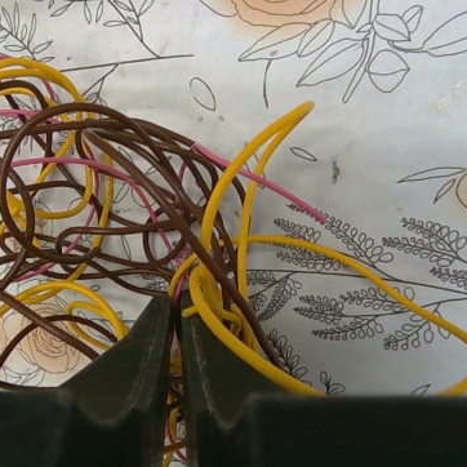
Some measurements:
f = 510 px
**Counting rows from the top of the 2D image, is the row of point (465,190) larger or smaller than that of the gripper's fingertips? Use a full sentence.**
The row number is smaller for point (465,190).

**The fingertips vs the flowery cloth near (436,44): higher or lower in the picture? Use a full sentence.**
The fingertips are lower in the picture.

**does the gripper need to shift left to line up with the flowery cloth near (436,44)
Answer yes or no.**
No

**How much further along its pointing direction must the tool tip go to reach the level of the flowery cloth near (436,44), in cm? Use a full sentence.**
Moving straight along its axis, the tool tip reaches the level of the flowery cloth near (436,44) after 2.8 cm.

